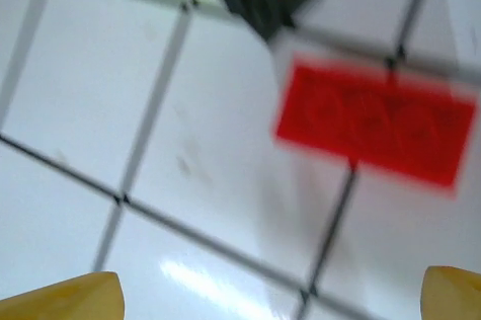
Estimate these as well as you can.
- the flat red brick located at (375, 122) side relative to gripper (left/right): right
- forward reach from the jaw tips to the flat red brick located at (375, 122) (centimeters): 5.9
